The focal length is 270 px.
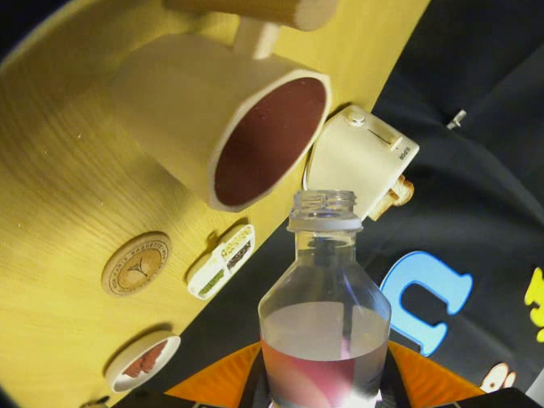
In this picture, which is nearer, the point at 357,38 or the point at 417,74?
the point at 357,38

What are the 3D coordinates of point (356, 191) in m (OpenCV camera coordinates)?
(0.151, -0.029, 0.464)

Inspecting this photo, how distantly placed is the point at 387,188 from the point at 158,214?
0.347 metres

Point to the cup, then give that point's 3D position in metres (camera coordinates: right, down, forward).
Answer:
(225,125), at (-0.017, -0.030, 0.086)

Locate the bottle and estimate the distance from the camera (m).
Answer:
(323, 328), 0.087 m

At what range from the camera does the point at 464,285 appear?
65.8 cm

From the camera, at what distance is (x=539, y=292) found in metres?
0.604

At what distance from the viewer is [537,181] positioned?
0.719 metres

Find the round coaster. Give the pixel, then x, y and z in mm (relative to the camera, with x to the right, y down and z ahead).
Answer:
(135, 264), at (-133, 60, 223)

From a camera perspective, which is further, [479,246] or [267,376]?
[479,246]

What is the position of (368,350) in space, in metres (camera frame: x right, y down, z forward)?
(0.035, 0.065, 0.084)

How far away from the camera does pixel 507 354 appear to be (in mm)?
508

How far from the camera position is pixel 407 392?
0.216 feet

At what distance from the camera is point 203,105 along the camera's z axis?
0.092 metres

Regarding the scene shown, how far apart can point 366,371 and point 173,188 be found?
0.223m

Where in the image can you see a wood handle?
(254, 2)

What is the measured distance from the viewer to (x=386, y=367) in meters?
0.092

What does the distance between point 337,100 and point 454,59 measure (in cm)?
74.1

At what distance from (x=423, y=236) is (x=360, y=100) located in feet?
1.743

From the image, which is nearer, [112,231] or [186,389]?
[186,389]

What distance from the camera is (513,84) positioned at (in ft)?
1.940

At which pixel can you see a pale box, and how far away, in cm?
(363, 159), 40.7 cm

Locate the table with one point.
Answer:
[40, 175]
